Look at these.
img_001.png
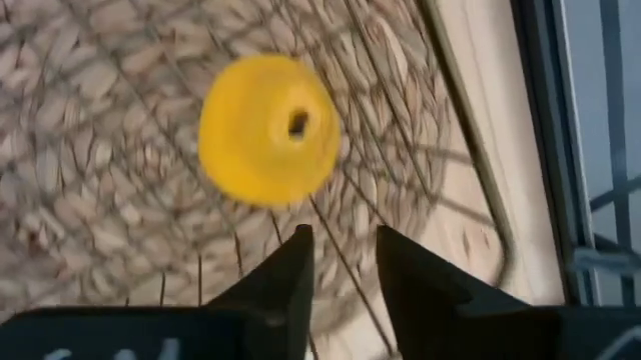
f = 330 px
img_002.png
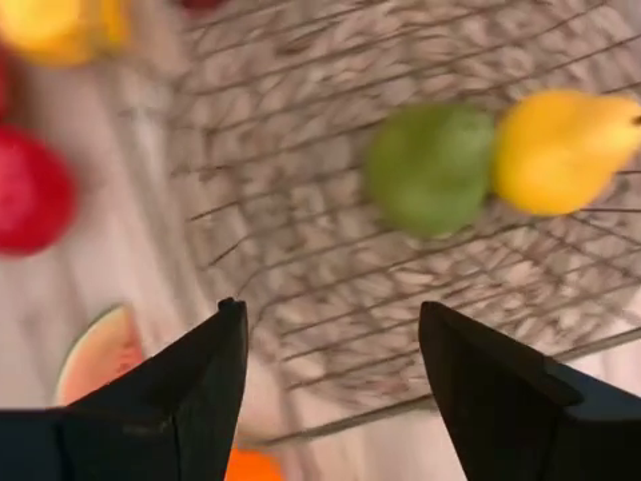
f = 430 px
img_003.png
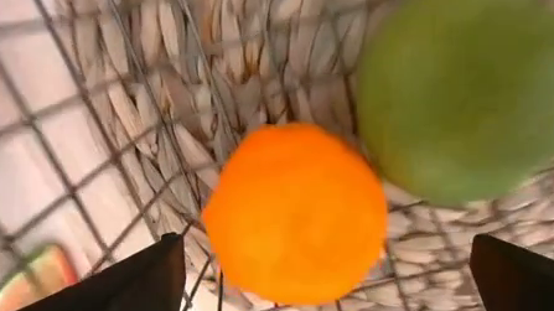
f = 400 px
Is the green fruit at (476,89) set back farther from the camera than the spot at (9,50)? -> No.
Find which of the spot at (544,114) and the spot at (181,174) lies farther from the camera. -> The spot at (181,174).
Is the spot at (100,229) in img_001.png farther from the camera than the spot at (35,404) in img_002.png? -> No.
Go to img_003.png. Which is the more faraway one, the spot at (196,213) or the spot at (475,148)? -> The spot at (196,213).
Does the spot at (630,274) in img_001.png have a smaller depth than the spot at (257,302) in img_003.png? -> No.
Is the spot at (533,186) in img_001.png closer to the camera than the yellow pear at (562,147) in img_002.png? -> No.
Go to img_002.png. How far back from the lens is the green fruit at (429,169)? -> 23.1 cm.
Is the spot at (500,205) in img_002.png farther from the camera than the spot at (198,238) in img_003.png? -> Yes.
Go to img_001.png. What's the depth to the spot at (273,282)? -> 6.7 cm.
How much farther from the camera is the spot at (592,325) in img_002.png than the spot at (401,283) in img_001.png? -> 26.3 cm.
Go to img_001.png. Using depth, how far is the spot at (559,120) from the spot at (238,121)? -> 24.4 cm.
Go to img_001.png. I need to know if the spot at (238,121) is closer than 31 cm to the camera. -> Yes.
